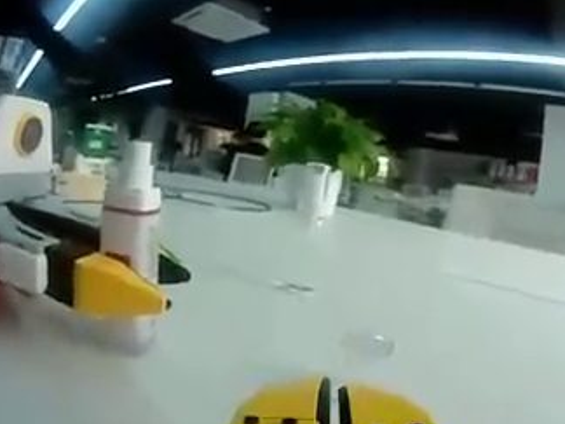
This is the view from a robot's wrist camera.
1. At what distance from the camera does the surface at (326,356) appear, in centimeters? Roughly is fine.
It's about 21cm away.
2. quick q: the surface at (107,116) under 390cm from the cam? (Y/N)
N.
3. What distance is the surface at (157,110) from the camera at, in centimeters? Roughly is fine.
The camera is 506cm from the surface at (157,110).
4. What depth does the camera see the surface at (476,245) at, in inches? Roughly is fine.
Maybe 33in.
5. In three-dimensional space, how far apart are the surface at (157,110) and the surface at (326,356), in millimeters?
5417mm
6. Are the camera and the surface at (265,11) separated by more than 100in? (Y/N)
Y.
